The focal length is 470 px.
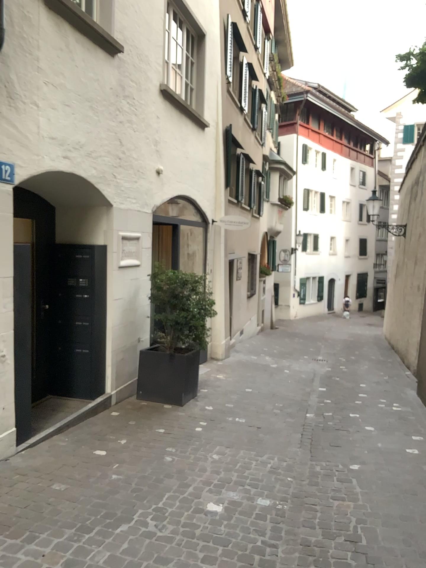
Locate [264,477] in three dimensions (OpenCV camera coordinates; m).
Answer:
(0.39, 1.52, 3.71)

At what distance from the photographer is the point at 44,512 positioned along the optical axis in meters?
2.92

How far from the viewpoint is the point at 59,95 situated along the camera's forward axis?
422cm

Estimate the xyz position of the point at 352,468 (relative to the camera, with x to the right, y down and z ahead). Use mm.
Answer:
(1148, 1537, 3922)

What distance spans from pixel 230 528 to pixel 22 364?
214cm

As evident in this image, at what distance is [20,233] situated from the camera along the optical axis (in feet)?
12.7

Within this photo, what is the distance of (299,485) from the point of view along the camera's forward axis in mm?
3570

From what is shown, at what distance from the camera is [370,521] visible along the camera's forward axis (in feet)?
10.1

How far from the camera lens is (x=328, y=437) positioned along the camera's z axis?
4.65m

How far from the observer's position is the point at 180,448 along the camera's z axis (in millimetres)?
4184

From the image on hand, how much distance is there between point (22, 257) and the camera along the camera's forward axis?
3.89 m

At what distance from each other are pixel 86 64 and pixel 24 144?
1.36 meters

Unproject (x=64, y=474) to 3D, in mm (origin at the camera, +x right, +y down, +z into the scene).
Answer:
(-1095, 1409, 3473)

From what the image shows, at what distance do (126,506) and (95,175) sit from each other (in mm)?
3196

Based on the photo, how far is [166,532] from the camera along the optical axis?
9.27 feet

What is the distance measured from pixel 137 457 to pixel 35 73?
3.25 metres
